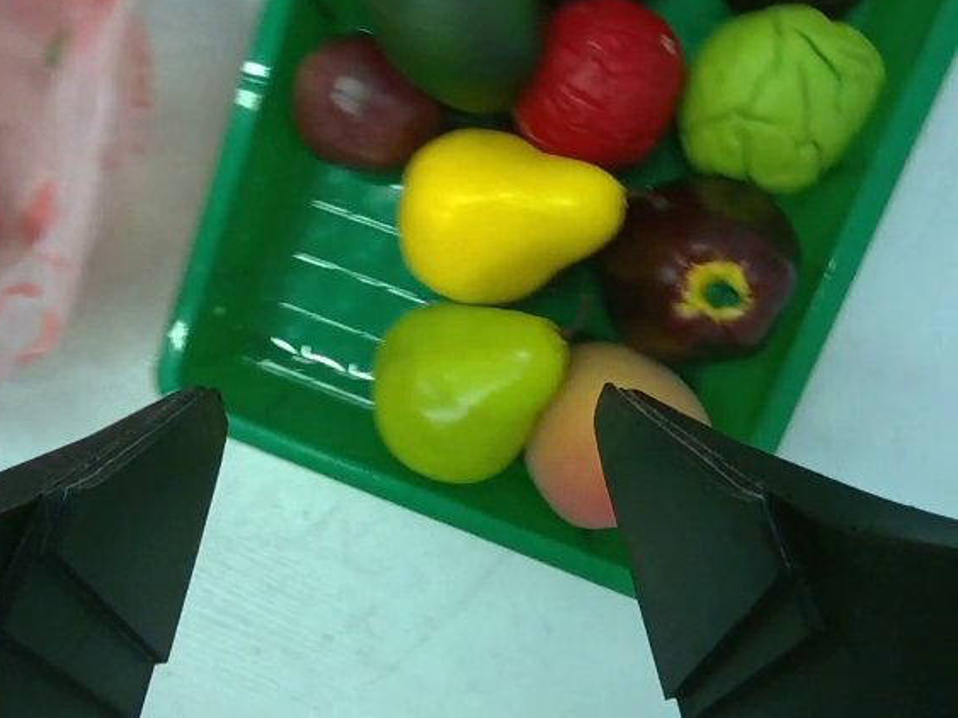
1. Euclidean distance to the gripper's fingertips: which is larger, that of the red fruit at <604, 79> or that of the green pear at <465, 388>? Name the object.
red fruit
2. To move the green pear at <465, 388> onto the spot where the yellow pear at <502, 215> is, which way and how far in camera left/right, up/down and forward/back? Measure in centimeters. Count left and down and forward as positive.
[-1.3, -6.3, -0.7]
